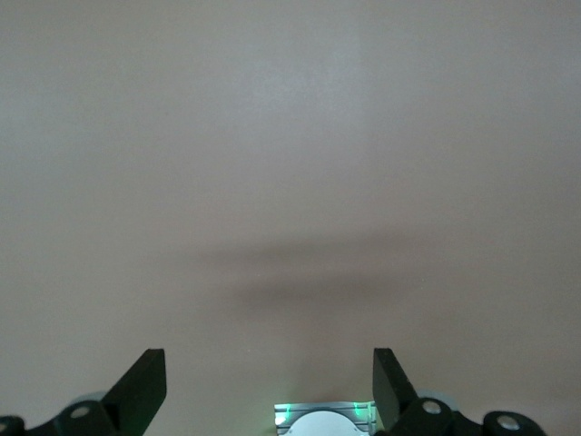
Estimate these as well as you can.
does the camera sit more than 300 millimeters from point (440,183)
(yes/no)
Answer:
Yes
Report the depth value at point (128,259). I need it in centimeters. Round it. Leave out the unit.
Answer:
63
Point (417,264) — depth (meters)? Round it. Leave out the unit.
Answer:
0.61
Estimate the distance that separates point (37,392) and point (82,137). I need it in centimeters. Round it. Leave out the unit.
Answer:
51
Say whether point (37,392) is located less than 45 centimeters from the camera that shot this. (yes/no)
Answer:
No
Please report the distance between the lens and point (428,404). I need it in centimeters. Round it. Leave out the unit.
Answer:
10
